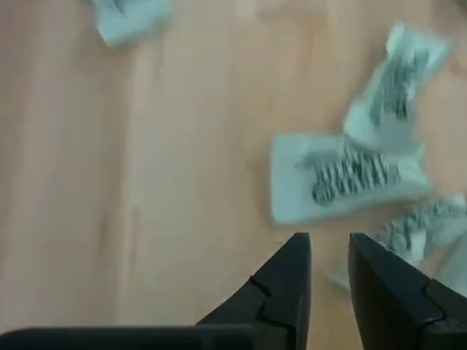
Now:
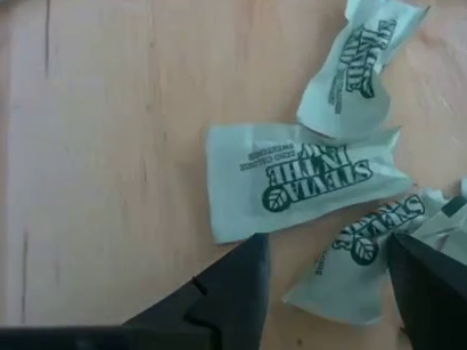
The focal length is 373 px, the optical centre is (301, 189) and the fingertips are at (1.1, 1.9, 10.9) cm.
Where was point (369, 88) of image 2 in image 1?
[403, 109]
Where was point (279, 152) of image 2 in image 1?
[327, 157]
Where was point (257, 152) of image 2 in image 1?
[310, 156]
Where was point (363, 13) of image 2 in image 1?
[401, 49]
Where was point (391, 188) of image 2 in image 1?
[416, 190]
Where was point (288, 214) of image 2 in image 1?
[332, 206]
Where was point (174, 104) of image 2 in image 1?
[248, 117]
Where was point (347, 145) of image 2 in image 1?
[382, 154]
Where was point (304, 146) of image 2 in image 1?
[347, 154]
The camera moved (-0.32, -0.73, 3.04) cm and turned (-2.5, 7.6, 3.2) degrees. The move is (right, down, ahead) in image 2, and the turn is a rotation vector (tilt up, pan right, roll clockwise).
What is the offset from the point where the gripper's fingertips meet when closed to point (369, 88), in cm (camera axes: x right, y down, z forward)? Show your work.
Match in image 1: (403, 109)
Lens distortion: small
Without the rotation = (403, 109) rotated by (2.5, -7.6, -3.2) degrees = (347, 90)
Disparity in x = 347 - 369 = -22 px
Pixels from centre = 347 - 301 = 46 px
Depth = (focal length * move right - pixels from centre * move ahead) / disparity = (373 * (-0.32) - 46 * 3.04) / (-22) = (-119.36 - 139.84) / (-22) = -259.2 / (-22) = 11.8 cm
Right of the camera = (x - centre x) * depth / focal length = (369 - 301) * 11.8 / 373 = 2.2 cm
Down from the camera = (y - centre y) * depth / focal length = (88 - 189) * 11.8 / 373 = -3.2 cm
From the fingertips = (right, down, depth) - fingertips = (2.2, -3.2, 11.8) - (1.1, 1.9, 10.9) = (1.1, -5.1, 0.9) cm
Between the fingers? no
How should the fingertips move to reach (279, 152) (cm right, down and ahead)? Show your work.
Match in image 1: (327, 157)
Lens distortion: small, but the parallax is too slight for a reliable depth
Depth ~ 11.1 cm
Right of the camera = (x - centre x) * depth / focal length = (279 - 301) * 11.1 / 373 = -0.7 cm
Down from the camera = (y - centre y) * depth / focal length = (152 - 189) * 11.1 / 373 = -1.1 cm
From the fingertips = (right, down, depth) - fingertips = (-0.7, -1.1, 11.1) - (1.1, 1.9, 10.9) = (-1.8, -3.0, 0.2) cm
Between the fingers? no
